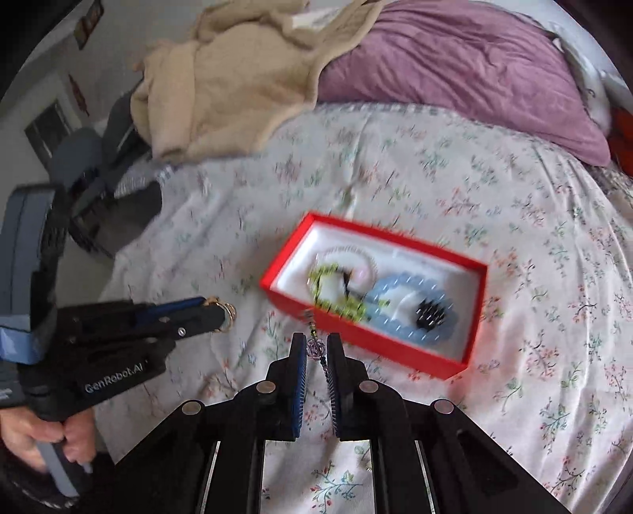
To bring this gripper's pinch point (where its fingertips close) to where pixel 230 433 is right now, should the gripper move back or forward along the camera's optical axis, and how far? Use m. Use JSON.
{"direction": "back", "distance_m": 0.073}

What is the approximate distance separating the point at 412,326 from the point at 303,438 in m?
0.133

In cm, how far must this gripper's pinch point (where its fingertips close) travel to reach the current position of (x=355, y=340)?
7.9

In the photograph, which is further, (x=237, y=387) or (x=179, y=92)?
(x=179, y=92)

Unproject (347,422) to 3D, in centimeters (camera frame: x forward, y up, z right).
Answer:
(7.0, -4.8, 1.0)

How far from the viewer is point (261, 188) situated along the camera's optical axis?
0.385 metres

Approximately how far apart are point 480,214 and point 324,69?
0.504 metres

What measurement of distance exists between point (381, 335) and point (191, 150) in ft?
2.044

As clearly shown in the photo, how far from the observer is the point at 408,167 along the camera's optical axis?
0.303m

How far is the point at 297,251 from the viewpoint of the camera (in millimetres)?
235

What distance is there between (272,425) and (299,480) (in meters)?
0.145

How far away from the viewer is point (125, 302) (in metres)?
0.147

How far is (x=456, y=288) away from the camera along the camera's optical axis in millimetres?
184

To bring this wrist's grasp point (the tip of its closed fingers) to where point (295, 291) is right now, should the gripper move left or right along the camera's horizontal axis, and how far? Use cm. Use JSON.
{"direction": "left", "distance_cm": 2.1}

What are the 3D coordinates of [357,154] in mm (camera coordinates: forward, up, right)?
(330, 186, 60)

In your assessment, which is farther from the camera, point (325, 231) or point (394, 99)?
point (394, 99)

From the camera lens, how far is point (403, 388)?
7.25 inches

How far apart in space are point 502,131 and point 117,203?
1366 millimetres

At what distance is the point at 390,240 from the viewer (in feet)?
0.704

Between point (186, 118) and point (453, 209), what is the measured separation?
26.51 inches

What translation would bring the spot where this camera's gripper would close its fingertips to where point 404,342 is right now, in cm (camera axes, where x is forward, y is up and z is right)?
(4.2, -1.1, 6.4)

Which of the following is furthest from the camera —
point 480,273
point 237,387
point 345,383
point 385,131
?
point 385,131

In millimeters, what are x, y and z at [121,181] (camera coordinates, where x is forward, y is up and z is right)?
(779, 441, -894)

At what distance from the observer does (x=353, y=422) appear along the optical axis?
0.231ft

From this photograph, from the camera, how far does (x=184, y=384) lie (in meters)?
0.221

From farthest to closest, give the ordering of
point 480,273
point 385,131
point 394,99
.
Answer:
point 394,99, point 385,131, point 480,273

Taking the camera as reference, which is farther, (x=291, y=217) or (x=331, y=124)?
(x=331, y=124)
